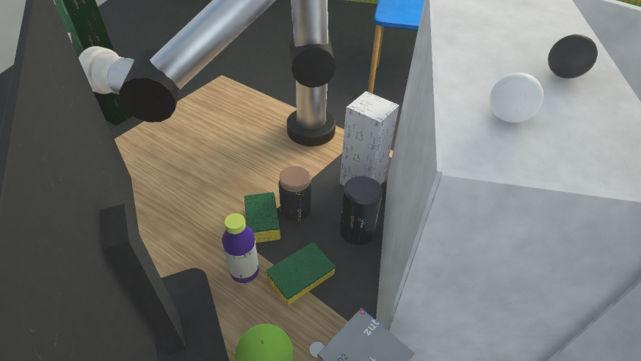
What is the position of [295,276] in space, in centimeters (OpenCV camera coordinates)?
(-4.2, 15.9, 66.9)

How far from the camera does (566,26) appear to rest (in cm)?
47.3

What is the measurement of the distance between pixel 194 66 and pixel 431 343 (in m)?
0.56

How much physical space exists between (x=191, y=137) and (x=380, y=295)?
588 mm

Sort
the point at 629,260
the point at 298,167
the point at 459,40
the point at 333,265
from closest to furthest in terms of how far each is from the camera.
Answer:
the point at 629,260, the point at 459,40, the point at 333,265, the point at 298,167

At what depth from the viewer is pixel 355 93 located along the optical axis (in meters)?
2.27

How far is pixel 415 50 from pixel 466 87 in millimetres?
277

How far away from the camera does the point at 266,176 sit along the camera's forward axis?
2.838 feet

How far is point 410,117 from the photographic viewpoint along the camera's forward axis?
1.797 ft

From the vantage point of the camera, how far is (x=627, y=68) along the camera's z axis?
1.811 ft

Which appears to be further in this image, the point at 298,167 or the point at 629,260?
the point at 298,167

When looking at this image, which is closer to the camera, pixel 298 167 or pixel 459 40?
pixel 459 40

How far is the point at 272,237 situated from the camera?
2.421 feet

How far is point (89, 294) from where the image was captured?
326mm

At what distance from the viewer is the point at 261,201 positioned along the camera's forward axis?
0.76 m

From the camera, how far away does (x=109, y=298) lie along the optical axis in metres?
0.38

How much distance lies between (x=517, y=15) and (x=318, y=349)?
1.747 feet

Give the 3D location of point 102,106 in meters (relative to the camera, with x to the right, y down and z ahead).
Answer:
(-1.073, -0.361, 1.963)

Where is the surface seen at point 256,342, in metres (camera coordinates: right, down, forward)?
(-0.086, 0.218, 0.541)

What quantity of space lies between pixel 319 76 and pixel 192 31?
261 millimetres

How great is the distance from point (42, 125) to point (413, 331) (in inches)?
16.88

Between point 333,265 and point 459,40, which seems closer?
point 459,40

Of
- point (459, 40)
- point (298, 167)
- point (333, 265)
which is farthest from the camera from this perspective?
point (298, 167)
